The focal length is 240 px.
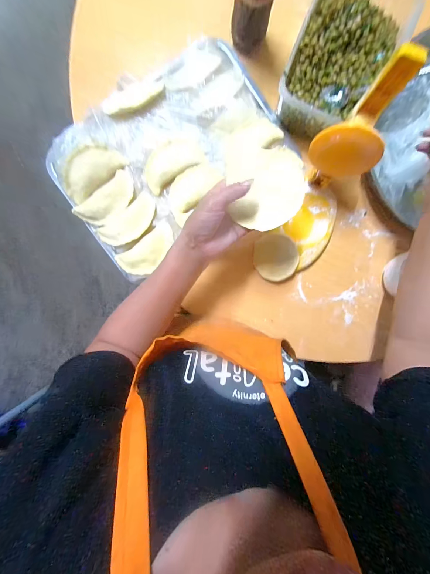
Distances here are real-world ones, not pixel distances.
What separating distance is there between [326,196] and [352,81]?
7.58 inches

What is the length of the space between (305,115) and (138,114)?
0.921 feet

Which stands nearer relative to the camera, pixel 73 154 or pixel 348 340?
pixel 73 154

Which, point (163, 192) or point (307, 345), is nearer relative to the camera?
point (163, 192)

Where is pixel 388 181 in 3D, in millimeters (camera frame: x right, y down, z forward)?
(325, -196, 451)

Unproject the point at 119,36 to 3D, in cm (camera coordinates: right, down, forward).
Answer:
(-17.8, -46.7, 45.0)

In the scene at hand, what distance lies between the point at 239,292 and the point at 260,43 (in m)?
0.46

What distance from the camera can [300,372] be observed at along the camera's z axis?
0.29 metres

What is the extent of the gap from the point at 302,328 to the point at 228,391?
27.4 centimetres

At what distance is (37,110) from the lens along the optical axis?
132.4 centimetres

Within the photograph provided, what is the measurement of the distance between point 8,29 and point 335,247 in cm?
179.4

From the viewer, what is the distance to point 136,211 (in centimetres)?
41.0

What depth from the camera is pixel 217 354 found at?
302 mm

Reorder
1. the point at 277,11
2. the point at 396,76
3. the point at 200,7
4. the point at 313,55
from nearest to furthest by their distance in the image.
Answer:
the point at 396,76 < the point at 313,55 < the point at 200,7 < the point at 277,11

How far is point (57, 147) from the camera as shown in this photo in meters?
0.39

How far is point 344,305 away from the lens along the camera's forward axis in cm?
48.3

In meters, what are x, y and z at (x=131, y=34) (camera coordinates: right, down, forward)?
(-0.158, -0.478, 0.456)

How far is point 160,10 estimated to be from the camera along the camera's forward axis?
46.1 centimetres

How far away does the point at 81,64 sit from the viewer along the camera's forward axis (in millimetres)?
431

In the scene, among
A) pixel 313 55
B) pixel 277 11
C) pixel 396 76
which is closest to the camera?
pixel 396 76

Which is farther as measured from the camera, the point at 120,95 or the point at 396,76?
the point at 120,95

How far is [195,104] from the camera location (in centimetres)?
41.1

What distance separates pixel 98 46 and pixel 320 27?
1.260ft
